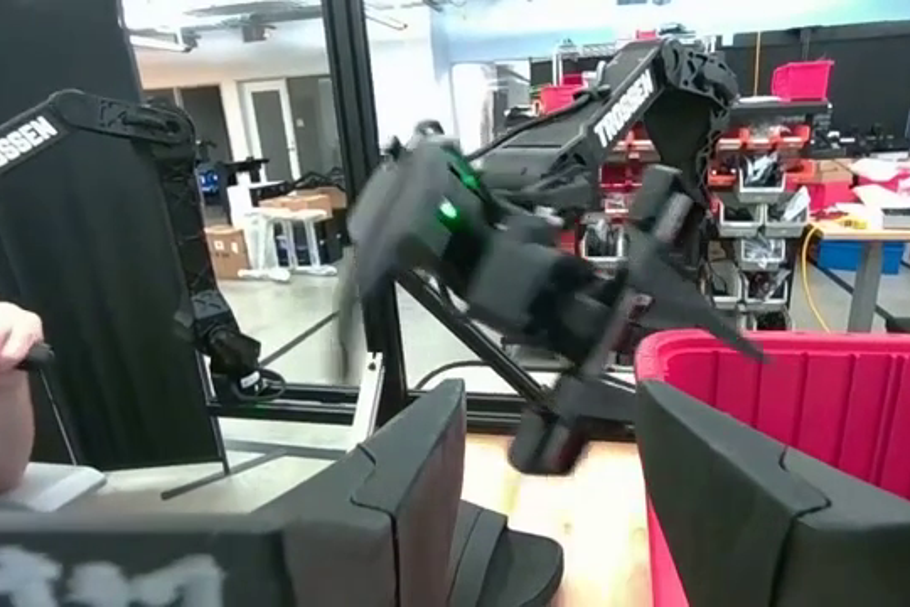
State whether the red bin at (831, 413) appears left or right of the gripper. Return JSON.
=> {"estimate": "right"}
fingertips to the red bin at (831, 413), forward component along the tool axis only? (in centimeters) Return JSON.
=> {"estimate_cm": 26}
